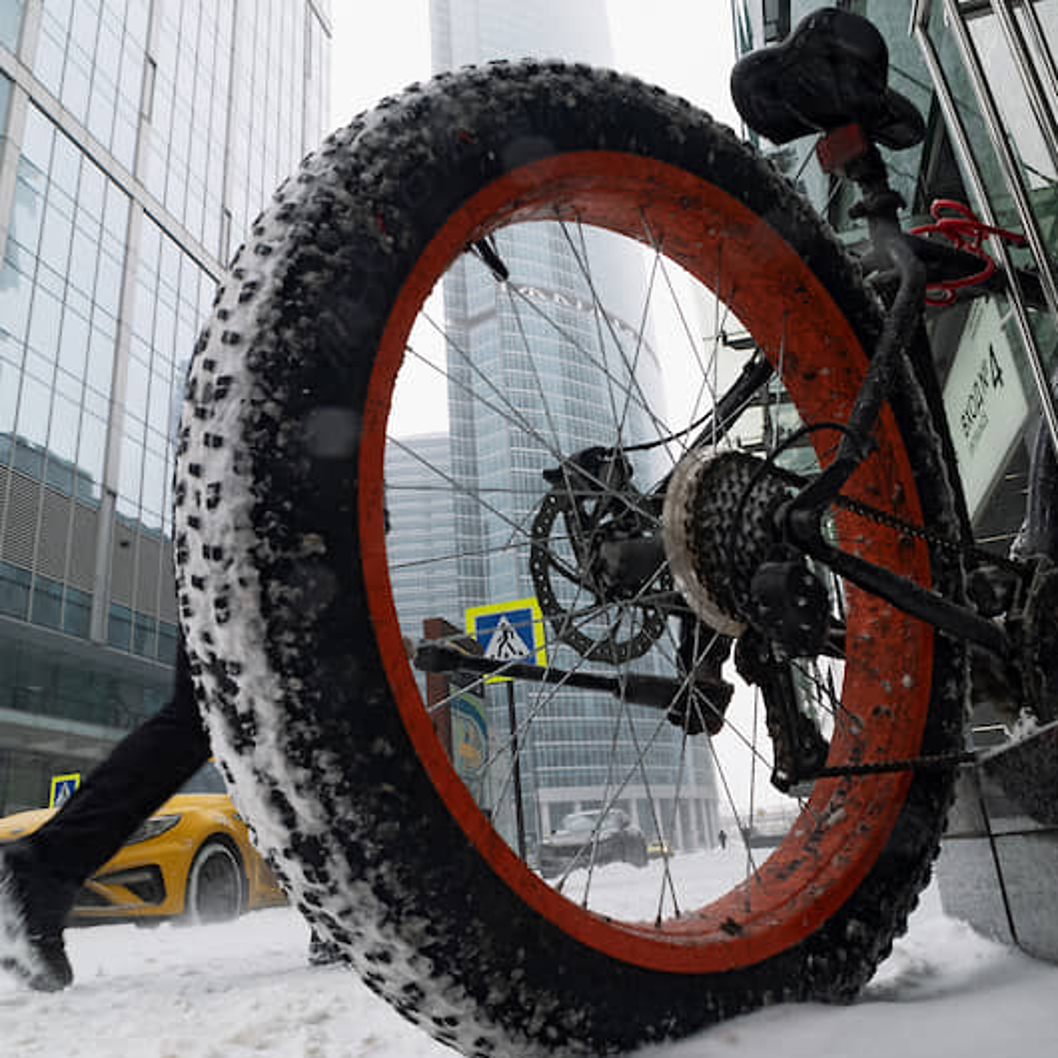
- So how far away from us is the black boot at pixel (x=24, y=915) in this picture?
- 1.91 meters
